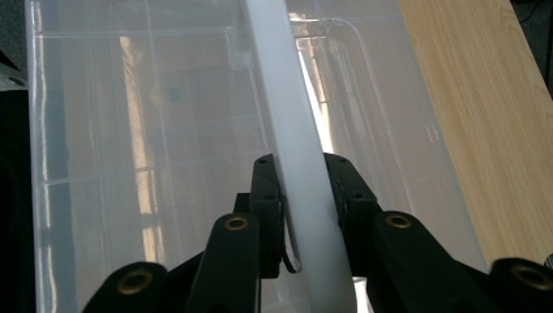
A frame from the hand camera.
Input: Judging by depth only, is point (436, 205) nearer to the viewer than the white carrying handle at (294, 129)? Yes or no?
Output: No.
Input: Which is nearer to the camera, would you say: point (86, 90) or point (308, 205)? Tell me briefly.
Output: Point (308, 205) is closer.
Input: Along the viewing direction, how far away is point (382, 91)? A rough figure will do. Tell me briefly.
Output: Around 350mm.
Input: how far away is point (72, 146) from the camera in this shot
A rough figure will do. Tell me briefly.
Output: 292mm from the camera.
